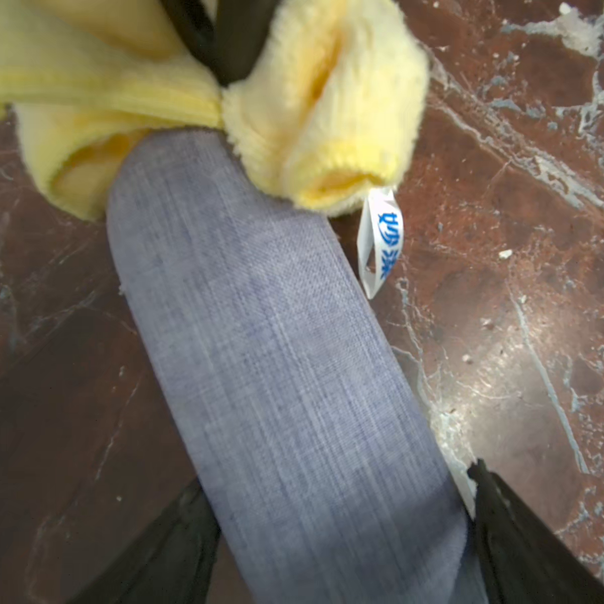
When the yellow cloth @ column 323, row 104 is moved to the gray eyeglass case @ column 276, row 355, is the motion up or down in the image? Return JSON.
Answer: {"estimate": "down"}
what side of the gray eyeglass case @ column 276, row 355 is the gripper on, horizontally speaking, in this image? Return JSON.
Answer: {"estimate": "right"}
